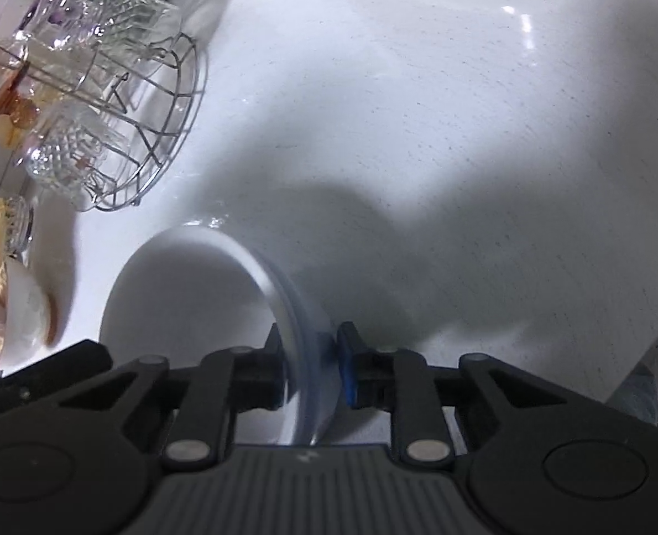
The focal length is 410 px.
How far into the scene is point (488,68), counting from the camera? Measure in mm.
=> 164 mm.
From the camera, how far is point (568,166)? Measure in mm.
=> 142 mm.
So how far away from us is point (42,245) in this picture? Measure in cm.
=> 39.2 cm.
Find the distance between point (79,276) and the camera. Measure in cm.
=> 32.5 cm.
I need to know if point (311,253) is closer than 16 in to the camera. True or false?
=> True.
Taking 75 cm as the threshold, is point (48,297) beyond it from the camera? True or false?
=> False.
